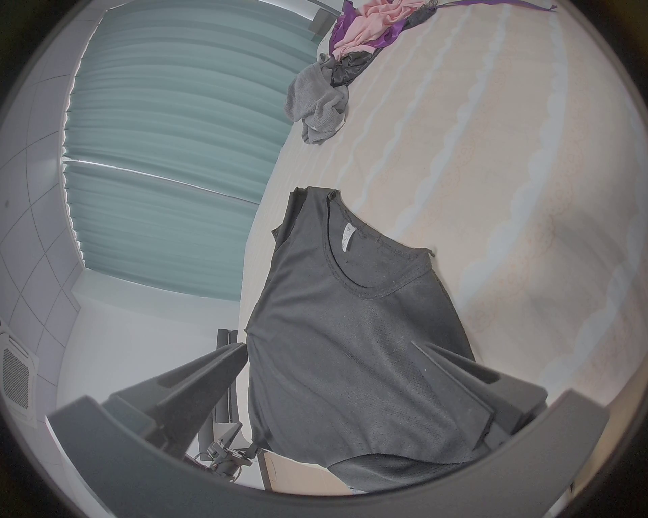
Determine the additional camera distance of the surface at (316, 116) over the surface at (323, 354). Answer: 4 inches
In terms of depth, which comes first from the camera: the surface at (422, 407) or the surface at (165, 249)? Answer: The surface at (422, 407)
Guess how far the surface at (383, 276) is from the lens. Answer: 6 inches
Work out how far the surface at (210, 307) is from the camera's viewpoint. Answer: 87 inches
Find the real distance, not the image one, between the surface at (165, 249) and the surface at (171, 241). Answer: 6 inches
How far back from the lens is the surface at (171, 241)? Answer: 62 inches
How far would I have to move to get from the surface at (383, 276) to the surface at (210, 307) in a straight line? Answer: 108 inches
